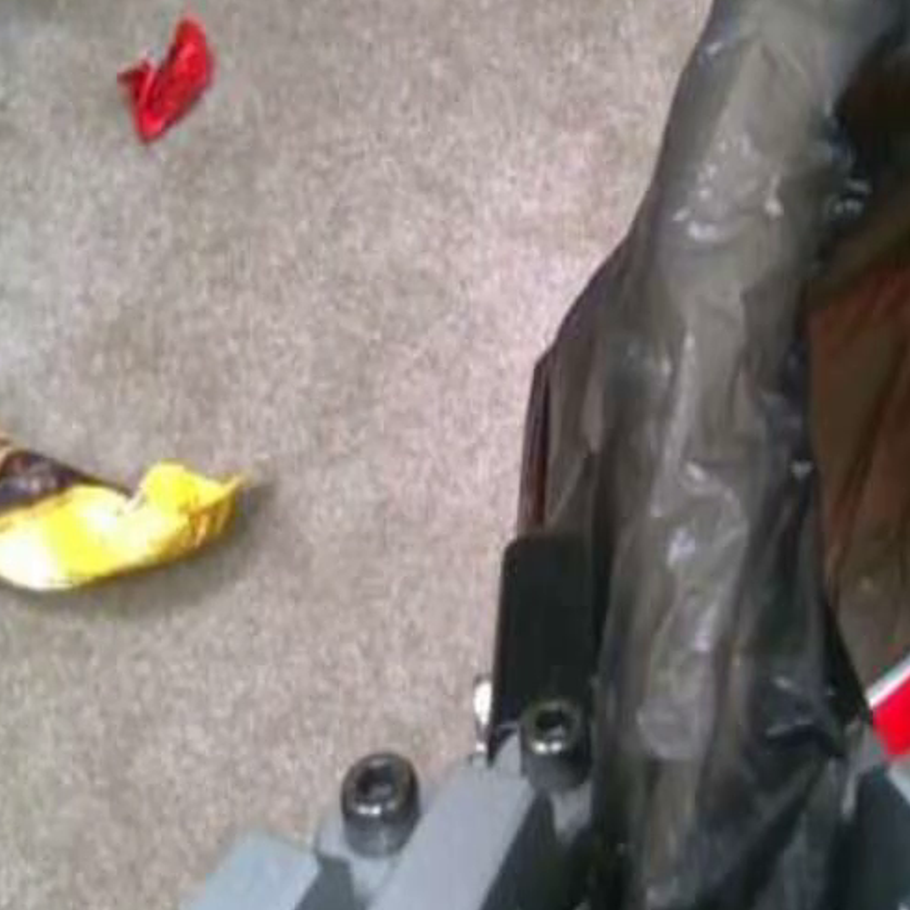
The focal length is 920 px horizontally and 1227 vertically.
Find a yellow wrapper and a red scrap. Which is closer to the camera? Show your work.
Yellow wrapper: pixel (8, 484), depth ≈ 39.4 cm
Red scrap: pixel (164, 78), depth ≈ 59.2 cm
Depths: 39.4 < 59.2
Closer to the camera: yellow wrapper
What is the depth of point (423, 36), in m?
0.644
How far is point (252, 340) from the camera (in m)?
0.502
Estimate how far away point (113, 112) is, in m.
0.591
